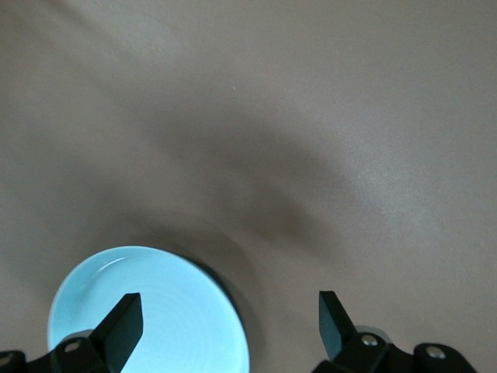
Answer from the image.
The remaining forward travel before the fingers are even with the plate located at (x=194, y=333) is 0.081 meters.
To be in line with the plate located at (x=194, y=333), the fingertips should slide 0.036 meters to the left.
